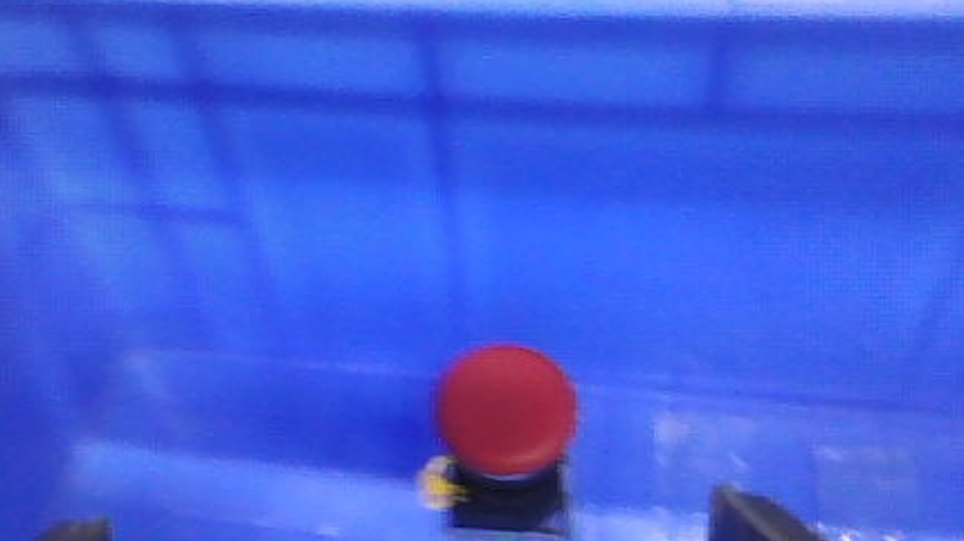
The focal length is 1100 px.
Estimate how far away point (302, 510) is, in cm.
34.9
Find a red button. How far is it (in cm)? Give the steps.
Location: (506, 400)
Edges: (437, 409), (574, 409)
Span in pixels = 574 - 437 = 137 px
Physical span: about 3.5 cm
Distance from the camera = focal length * physical span / span in pixels = 1100 * 3.5 / 137 = 28.1 cm
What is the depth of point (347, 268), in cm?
33.6
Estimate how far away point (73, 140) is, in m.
0.31
